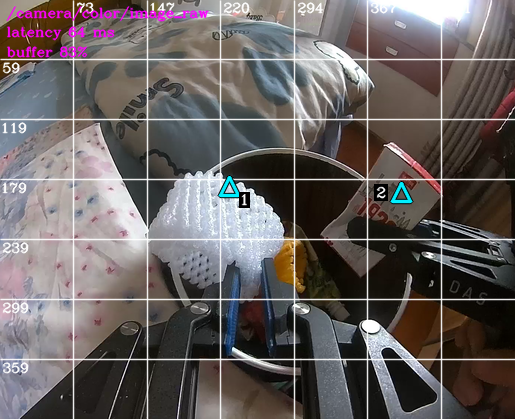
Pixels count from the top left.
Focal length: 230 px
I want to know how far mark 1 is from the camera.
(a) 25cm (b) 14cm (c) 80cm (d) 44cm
(b)

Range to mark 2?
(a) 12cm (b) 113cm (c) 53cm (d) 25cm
(a)

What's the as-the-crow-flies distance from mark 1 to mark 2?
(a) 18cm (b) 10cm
(b)

